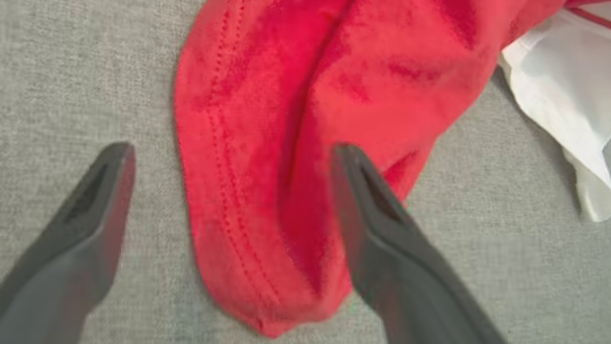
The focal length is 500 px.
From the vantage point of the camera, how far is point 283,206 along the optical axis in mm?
157

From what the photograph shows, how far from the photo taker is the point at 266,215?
154mm

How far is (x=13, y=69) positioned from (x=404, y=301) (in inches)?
4.33

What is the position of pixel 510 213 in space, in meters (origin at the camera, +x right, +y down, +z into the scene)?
(0.090, 0.018, 0.240)

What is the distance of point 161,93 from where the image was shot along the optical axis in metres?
0.144

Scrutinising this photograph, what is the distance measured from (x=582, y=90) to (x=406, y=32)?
0.146 metres

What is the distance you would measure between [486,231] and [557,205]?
0.204ft

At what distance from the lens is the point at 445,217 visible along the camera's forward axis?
211 mm

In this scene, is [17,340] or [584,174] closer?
[17,340]

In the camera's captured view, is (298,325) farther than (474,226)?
No

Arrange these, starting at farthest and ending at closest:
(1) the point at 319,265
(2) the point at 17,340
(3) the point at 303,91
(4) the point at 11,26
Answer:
(3) the point at 303,91 → (1) the point at 319,265 → (4) the point at 11,26 → (2) the point at 17,340

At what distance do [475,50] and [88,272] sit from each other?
0.498 feet

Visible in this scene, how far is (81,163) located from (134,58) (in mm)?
37

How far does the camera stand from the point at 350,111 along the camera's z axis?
16.2cm

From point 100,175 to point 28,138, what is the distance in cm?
4.3

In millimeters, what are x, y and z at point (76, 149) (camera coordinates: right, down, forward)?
(-62, -6, 125)

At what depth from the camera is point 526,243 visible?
0.243 metres

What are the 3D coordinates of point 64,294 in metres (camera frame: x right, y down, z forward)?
(-0.036, 0.018, 0.070)

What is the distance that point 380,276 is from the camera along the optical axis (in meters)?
0.083

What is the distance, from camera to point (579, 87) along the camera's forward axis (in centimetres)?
27.4

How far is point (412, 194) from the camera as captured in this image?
0.202 m

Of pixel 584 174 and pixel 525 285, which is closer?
pixel 525 285

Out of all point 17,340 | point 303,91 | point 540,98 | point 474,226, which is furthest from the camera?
point 540,98
